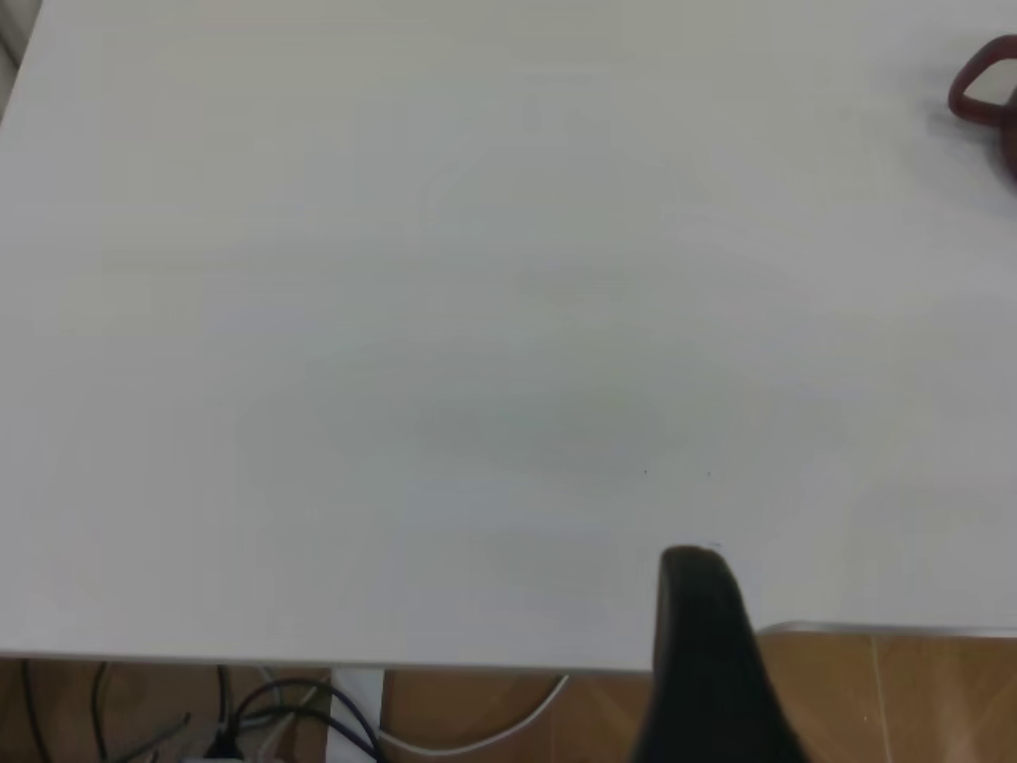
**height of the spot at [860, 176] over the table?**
0 cm

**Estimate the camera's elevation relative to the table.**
48 cm

